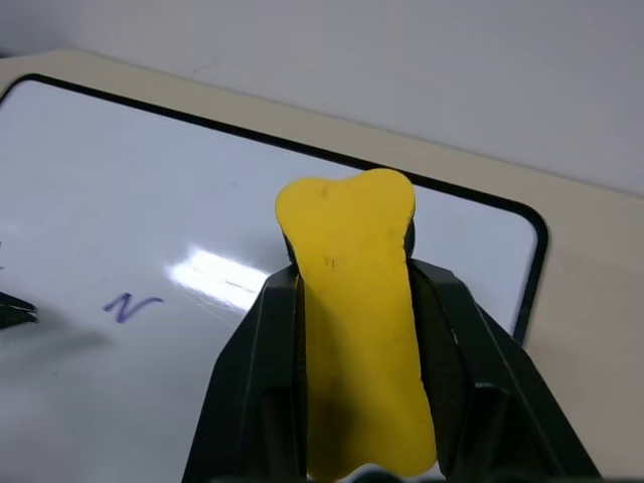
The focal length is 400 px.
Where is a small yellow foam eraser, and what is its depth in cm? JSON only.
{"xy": [345, 226], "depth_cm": 9.9}
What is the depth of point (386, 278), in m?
0.091
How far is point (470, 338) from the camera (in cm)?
6.9
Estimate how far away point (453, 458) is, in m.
0.070
